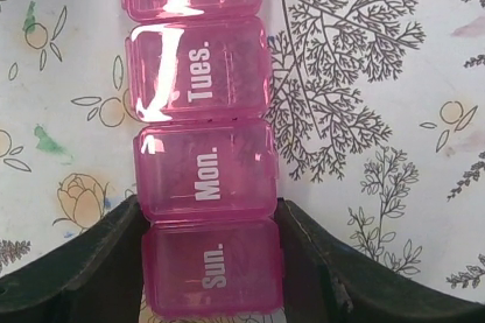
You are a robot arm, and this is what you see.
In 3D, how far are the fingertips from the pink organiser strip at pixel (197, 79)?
~4.5cm
